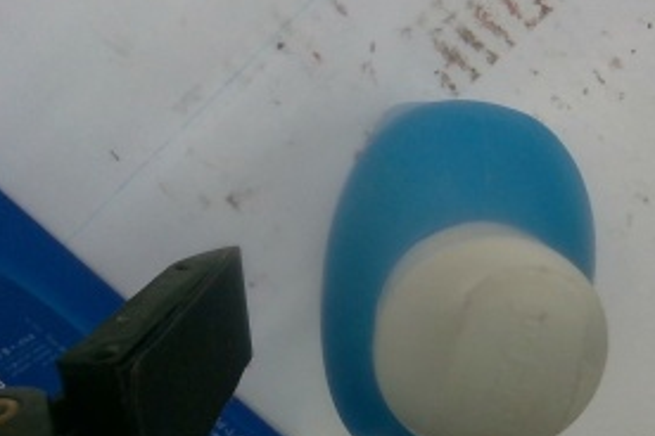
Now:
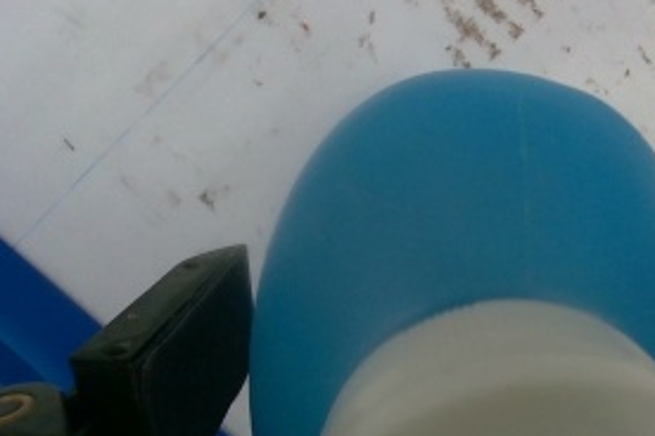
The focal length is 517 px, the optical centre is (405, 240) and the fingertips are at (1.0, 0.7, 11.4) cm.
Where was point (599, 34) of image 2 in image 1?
[561, 59]
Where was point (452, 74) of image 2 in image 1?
[443, 106]
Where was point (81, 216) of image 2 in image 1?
[124, 217]
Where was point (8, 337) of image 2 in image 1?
[70, 317]
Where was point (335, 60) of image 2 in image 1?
[342, 83]
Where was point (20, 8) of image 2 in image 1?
[76, 41]
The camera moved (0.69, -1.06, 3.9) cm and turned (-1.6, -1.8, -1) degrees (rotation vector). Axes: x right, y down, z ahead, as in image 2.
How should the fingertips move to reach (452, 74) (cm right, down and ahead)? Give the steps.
In image 1: (443, 106)
Lens distortion: small, but the shift is too small to rely on once the turn is undone
Estimated depth: about 9.8 cm
Right of the camera = (x - centre x) * depth / focal length = (452 - 405) * 9.8 / 517 = 0.9 cm
Down from the camera = (y - centre y) * depth / focal length = (74 - 240) * 9.8 / 517 = -3.1 cm
From the fingertips = (right, down, depth) - fingertips = (0.9, -3.1, 9.8) - (1.0, 0.7, 11.4) = (-0.1, -3.8, -1.6) cm
Between the fingers? no
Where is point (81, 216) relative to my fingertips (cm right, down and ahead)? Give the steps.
In image 1: (124, 217)
Lens distortion: small
Corrected for the turn = (124, 217) rotated by (1.6, 1.8, 1) degrees = (145, 198)
Parallax in x = 145 - 81 = 64 px
Pixels from centre = 145 - 405 = -260 px
Depth = (focal length * move right - pixels from centre * move ahead) / parallax = (517 * 0.69 - (-260) * 3.9) / 64 = (356.73 - (-1014)) / 64 = 1370.73 / 64 = 21.4 cm
Right of the camera = (x - centre x) * depth / focal length = (81 - 405) * 21.4 / 517 = -13.4 cm
Down from the camera = (y - centre y) * depth / focal length = (216 - 240) * 21.4 / 517 = -1.0 cm
From the fingertips = (right, down, depth) - fingertips = (-13.4, -1.0, 21.4) - (1.0, 0.7, 11.4) = (-14.4, -1.7, 10.0) cm
Between the fingers? no
